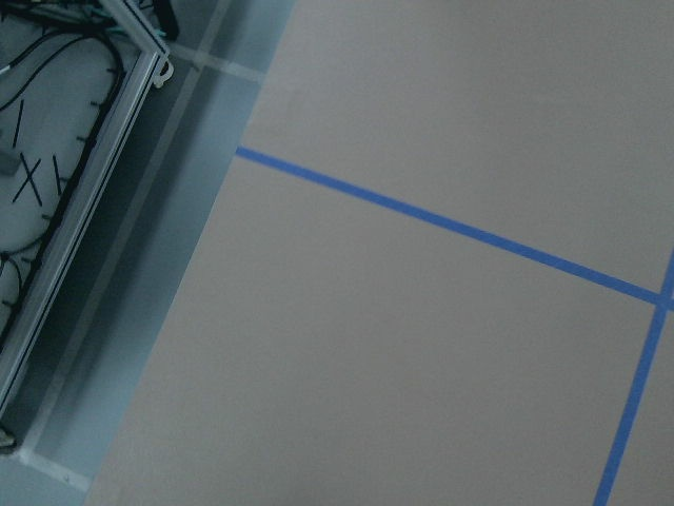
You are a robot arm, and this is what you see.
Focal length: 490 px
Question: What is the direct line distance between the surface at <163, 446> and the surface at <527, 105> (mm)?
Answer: About 441mm.

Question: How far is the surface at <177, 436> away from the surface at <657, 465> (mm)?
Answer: ~402mm

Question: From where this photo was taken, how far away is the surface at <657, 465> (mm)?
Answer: About 395mm.

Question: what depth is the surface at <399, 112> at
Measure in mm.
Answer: Its depth is about 448mm.

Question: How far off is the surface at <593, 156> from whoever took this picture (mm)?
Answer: Roughly 428mm from the viewpoint.

